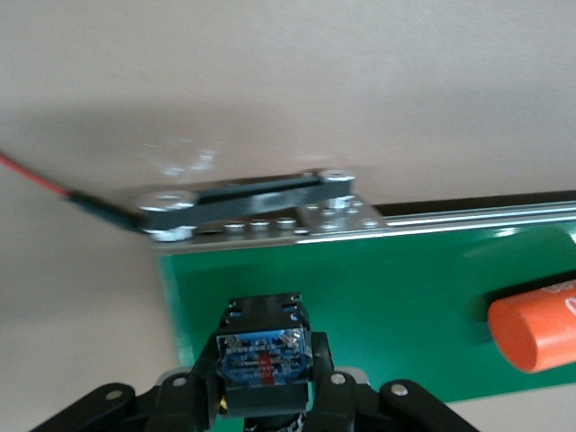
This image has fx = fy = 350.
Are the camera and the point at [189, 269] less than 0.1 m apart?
No.
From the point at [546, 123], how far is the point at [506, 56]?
0.067 m.
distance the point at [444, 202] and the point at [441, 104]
0.077 m.
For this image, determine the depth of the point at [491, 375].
0.260 m.
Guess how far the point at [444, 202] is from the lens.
0.281 m.
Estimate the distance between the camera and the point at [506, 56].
0.243 m.
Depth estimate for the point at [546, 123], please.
0.268 m.
